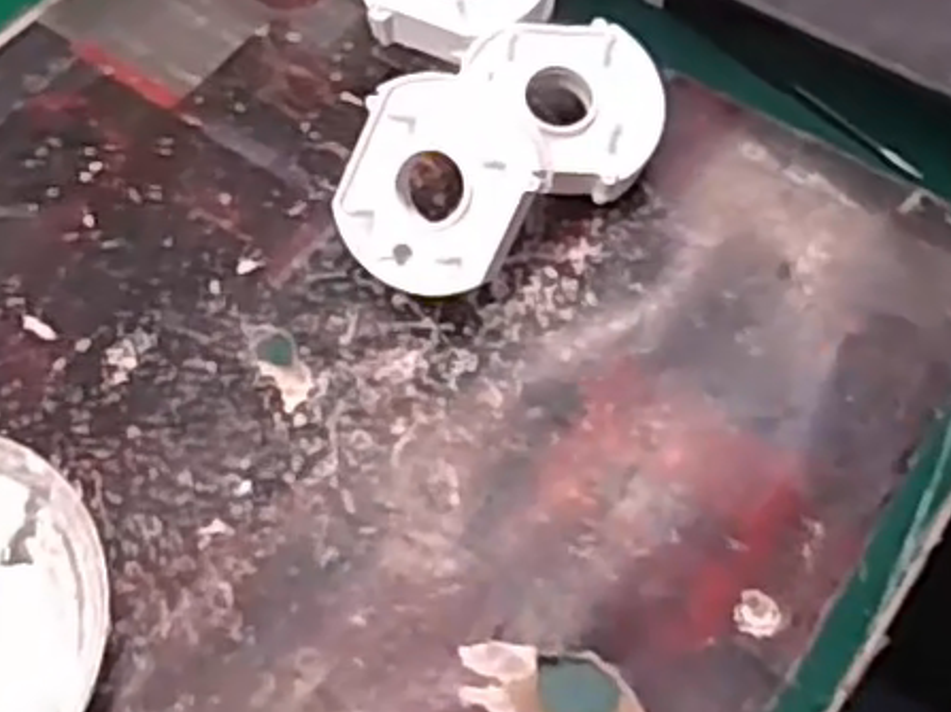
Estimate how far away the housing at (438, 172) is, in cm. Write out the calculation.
Opposite edges: (438, 72), (438, 301)
Real size ≈ 7.5 cm
Apparent size = 301 − 72 = 229 px
Focal length ≈ 1270 px
Distance = focal length × real size / apparent size = 1270 × 7.5 / 229 = 41.6 cm
